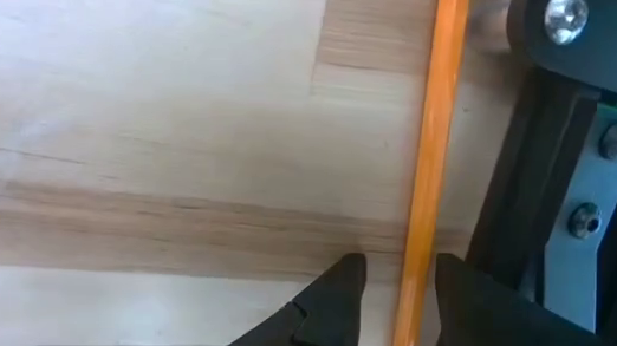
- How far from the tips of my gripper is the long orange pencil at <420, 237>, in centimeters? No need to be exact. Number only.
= 1
